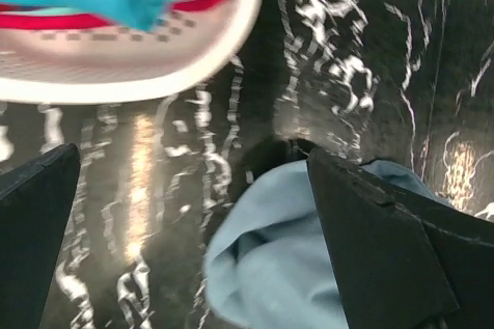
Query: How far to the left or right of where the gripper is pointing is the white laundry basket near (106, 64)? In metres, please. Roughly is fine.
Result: 0.08m left.
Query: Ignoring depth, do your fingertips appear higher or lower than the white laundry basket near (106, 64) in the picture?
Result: Lower.
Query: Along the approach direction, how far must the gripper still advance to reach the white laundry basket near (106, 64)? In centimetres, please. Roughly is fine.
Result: 16cm.
